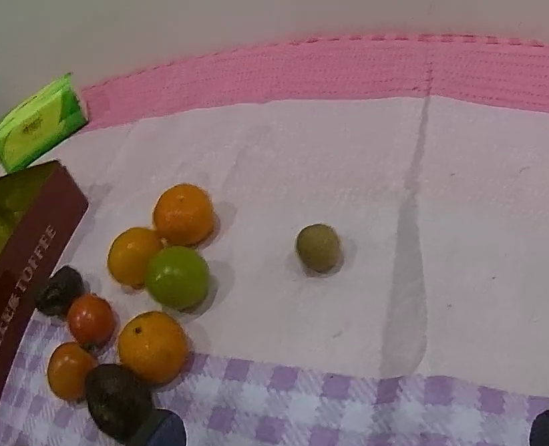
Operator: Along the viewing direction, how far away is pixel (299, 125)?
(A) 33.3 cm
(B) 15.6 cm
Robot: A
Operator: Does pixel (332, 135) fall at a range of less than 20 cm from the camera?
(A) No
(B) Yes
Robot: A
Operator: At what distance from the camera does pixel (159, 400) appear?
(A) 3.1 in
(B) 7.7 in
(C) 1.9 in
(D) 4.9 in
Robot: B
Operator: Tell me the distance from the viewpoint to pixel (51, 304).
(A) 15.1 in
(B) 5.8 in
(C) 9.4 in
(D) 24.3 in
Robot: C
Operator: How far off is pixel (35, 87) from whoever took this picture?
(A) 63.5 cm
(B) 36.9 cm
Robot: A
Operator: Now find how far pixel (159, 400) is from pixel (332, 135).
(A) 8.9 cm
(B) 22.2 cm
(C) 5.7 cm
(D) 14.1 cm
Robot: B
